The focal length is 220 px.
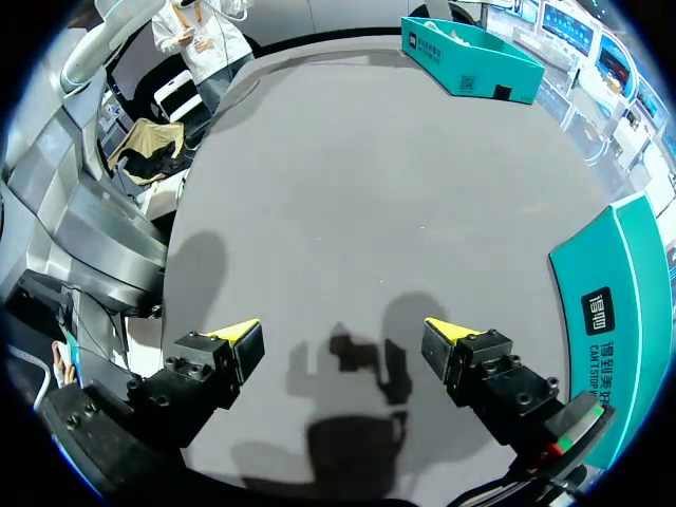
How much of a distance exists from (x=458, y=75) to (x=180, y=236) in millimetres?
652

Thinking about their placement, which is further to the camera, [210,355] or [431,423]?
[431,423]

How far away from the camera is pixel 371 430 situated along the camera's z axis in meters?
0.181

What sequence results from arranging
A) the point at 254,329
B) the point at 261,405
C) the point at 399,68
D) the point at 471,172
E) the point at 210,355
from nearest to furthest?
1. the point at 210,355
2. the point at 254,329
3. the point at 261,405
4. the point at 471,172
5. the point at 399,68

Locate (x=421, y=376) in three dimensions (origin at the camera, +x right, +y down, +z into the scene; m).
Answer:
(0.086, 0.145, 0.201)

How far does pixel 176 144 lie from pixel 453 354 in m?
1.937

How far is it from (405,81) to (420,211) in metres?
0.387

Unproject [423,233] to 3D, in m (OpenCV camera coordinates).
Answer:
(0.101, -0.011, 0.269)

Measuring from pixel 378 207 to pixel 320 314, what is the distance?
0.155m

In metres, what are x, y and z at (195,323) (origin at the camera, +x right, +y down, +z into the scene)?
(-0.211, 0.116, 0.257)

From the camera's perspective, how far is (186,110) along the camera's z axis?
4.496 ft

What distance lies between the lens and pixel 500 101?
14.86 inches

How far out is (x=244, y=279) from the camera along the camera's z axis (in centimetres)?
27.6

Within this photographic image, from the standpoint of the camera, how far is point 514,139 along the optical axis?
32.0cm

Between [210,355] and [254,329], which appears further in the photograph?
[254,329]

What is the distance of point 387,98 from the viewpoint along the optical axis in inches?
15.78

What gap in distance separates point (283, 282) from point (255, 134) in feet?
1.074

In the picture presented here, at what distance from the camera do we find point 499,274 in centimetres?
23.2

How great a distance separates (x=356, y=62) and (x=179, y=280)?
0.709 metres

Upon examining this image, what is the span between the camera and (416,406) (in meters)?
0.187

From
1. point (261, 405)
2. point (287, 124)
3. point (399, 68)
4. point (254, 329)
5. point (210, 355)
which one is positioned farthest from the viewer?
point (399, 68)

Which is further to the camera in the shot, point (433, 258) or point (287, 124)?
point (287, 124)

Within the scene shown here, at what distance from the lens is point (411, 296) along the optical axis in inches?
9.48
